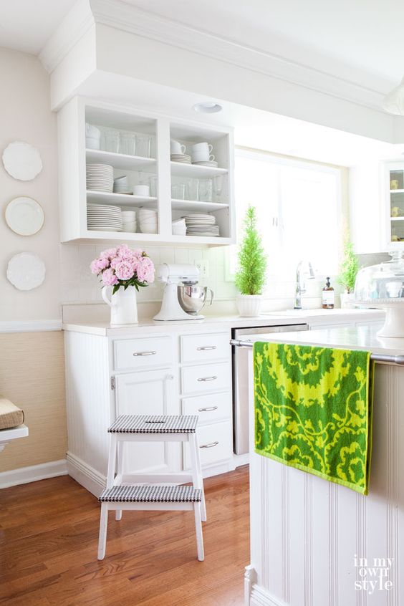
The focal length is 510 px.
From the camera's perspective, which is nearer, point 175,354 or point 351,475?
point 351,475

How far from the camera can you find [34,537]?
2332 mm

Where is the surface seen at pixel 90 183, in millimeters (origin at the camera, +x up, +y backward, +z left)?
(708, -3000, 658)

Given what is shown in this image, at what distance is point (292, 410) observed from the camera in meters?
1.61

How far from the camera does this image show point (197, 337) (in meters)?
2.98

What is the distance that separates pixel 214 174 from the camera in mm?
3600

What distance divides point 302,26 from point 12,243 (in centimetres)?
212

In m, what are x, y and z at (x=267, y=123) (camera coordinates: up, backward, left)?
(1.22, -3.47, -0.45)

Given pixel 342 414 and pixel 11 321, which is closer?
pixel 342 414

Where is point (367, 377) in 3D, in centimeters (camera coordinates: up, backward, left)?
(-20, -139, -45)

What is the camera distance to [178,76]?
2850mm

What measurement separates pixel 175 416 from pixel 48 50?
2247 millimetres

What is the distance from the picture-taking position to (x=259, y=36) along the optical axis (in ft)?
9.82

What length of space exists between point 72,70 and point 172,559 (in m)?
2.53

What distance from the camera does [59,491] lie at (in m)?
2.88

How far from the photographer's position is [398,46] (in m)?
3.25

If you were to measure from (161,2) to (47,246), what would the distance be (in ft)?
4.94

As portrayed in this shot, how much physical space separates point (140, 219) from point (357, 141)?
1.96m

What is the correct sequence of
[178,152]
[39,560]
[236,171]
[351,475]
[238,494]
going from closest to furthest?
[351,475]
[39,560]
[238,494]
[178,152]
[236,171]

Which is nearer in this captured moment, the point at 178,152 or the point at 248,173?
the point at 178,152

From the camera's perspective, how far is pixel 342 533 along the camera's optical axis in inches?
59.2

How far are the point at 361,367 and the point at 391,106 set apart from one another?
4.44 feet

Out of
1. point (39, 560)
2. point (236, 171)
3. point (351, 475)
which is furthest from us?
point (236, 171)
